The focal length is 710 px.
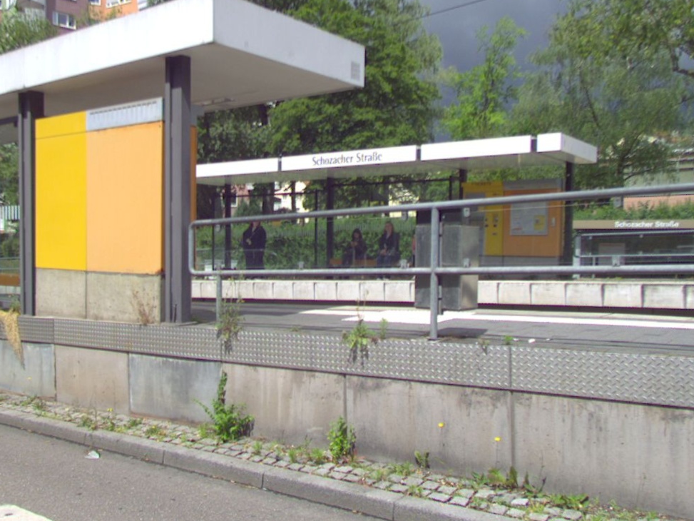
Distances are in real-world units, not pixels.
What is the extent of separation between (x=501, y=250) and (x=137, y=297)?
36.0 ft

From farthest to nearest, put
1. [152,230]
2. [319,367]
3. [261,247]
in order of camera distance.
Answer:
[261,247]
[152,230]
[319,367]

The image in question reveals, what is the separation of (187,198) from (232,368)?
4.97 ft

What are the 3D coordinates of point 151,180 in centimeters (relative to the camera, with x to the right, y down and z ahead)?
(-176, -70, 625)

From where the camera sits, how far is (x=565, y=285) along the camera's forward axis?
42.9ft

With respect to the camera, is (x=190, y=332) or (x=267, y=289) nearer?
(x=190, y=332)

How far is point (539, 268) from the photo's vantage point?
177 inches

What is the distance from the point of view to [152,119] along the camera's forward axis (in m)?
6.20

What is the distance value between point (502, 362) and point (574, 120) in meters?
33.6

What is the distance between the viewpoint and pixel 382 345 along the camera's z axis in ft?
16.1

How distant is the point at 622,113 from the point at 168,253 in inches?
1230

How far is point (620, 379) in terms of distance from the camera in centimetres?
411

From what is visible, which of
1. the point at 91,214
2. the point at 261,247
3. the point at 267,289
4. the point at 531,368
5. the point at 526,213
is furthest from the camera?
the point at 261,247

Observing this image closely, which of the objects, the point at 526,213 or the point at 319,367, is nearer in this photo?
the point at 319,367

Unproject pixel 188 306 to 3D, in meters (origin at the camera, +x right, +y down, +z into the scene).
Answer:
(-1.41, 0.40, 6.18)

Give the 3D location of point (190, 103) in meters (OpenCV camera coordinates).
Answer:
(-1.37, -1.33, 6.06)

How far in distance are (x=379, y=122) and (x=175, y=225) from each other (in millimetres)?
31082

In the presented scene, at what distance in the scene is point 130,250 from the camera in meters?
6.41

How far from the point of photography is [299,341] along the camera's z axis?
5.28 metres

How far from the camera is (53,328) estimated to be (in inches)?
275

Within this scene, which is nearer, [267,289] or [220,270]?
[220,270]

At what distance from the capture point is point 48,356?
7.01 m

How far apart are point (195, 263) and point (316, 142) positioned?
3008 centimetres
